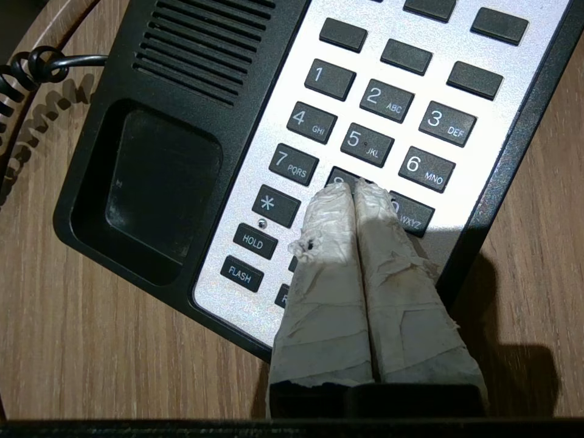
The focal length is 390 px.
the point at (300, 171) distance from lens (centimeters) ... 12.4
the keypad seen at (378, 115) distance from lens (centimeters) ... 11.7
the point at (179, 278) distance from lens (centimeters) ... 13.8
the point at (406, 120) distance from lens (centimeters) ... 11.5
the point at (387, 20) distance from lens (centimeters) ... 11.6
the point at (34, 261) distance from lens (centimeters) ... 19.1
